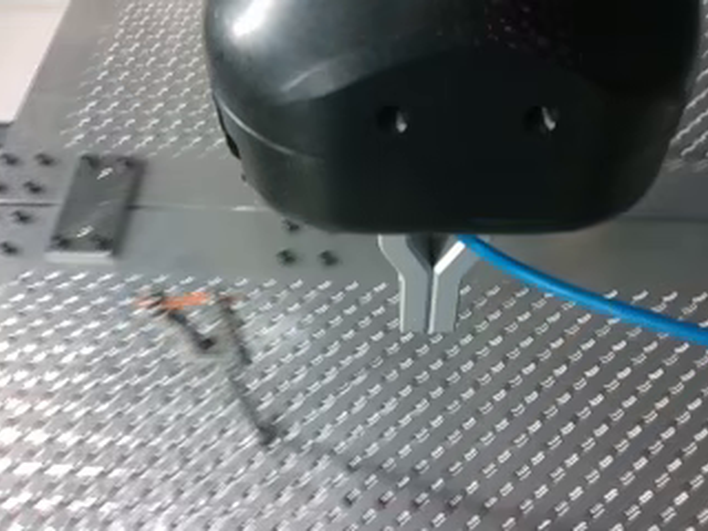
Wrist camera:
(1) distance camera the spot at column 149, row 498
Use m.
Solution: 0.405 m.
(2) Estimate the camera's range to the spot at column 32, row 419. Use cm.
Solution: 44.0 cm.
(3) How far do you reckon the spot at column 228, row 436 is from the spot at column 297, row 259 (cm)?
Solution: 13.8 cm.
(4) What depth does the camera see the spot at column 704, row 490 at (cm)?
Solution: 38.4 cm.
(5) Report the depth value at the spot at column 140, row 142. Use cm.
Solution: 57.5 cm.
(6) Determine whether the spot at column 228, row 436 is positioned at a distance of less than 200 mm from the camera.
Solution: No.
